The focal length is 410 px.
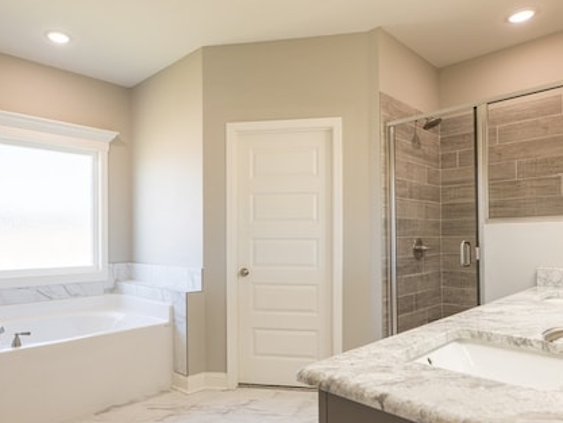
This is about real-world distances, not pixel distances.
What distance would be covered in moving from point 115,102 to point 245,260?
2073 mm

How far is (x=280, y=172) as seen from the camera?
3.20 meters

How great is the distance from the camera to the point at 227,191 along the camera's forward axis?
10.4ft

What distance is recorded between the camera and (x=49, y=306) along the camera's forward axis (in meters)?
3.30

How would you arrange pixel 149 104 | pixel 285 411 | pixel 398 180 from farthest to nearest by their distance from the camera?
pixel 149 104
pixel 398 180
pixel 285 411

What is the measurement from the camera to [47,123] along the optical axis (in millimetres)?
3371

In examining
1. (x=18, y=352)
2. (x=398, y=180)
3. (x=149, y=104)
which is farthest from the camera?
(x=149, y=104)

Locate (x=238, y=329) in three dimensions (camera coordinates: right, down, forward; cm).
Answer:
(-34, 92, 314)

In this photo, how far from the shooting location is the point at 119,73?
368 centimetres

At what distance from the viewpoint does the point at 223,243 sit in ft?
10.3

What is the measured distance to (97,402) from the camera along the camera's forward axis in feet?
8.44

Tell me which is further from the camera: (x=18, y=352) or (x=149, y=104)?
(x=149, y=104)

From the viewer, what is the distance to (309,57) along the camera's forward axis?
10.4 feet

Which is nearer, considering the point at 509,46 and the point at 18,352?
the point at 18,352

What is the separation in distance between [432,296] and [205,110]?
7.57 ft

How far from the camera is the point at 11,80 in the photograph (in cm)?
322

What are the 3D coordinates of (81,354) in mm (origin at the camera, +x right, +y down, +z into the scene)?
(-1310, 937, 2538)

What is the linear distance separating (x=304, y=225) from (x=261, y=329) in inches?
34.2

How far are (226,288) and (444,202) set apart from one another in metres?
1.93

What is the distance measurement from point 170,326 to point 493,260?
2.35m

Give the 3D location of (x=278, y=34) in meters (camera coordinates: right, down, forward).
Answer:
(-0.03, -1.29, 3.12)

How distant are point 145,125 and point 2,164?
4.12 feet

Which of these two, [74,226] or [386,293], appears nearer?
[386,293]
